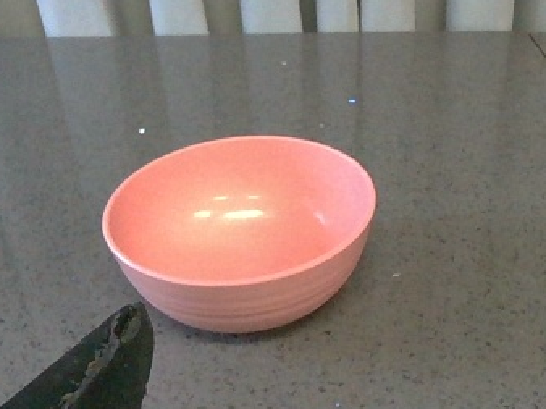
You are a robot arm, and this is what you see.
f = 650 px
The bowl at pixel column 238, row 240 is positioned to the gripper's left.
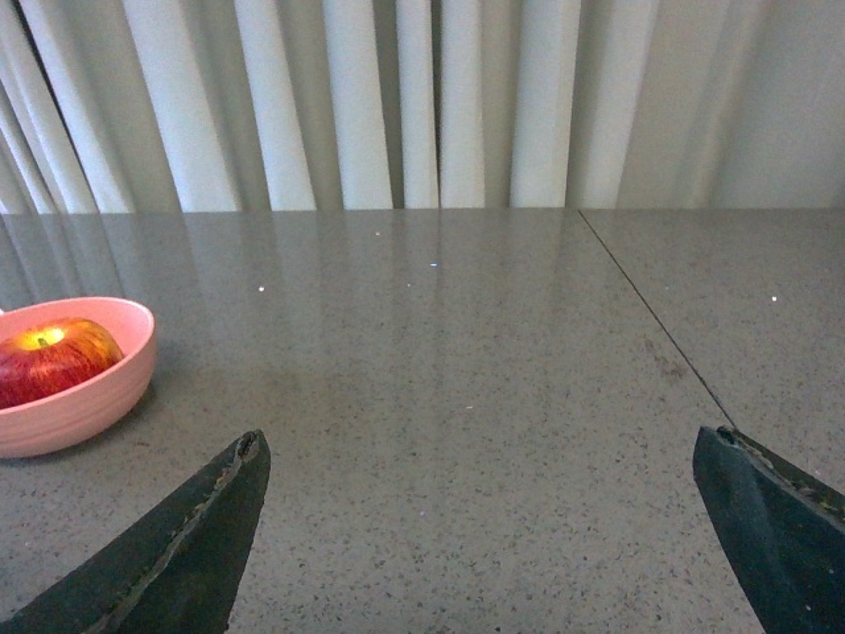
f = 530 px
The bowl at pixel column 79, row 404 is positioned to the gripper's left.
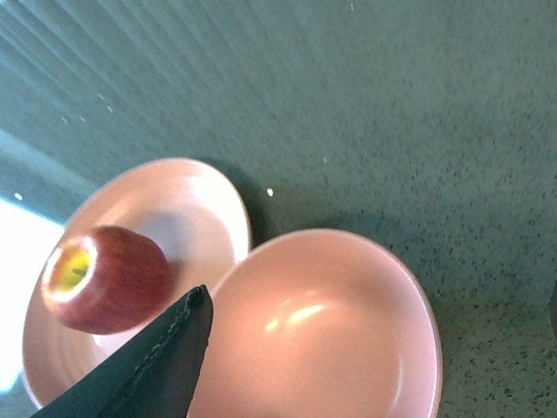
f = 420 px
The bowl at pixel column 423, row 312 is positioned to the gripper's right.
